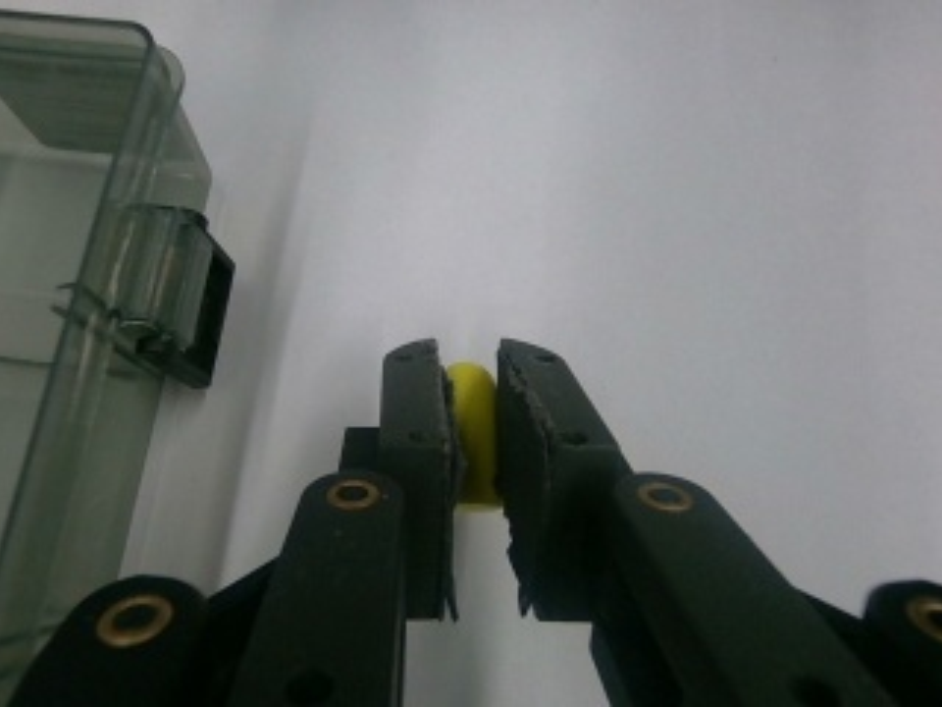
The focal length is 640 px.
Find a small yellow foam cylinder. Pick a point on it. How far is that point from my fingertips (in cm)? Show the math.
Where the fingertips would meet: pixel (466, 396), depth ≈ 11.4 cm
Small yellow foam cylinder: pixel (469, 375), depth ≈ 10.0 cm
Ahead = object depth − fingertip depth = 10.0 − 11.4 = -1.4 cm
Right of the fingertips ≈ -0.1 cm
Down from the fingertips ≈ -0.4 cm
Straight-line distance = √(ahead² + right² + down²) = √((-1.4)² + (-0.1)² + (-0.4)²) = 1.5 cm
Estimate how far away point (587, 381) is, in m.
0.134
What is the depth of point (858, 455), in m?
0.130
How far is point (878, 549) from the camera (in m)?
0.125
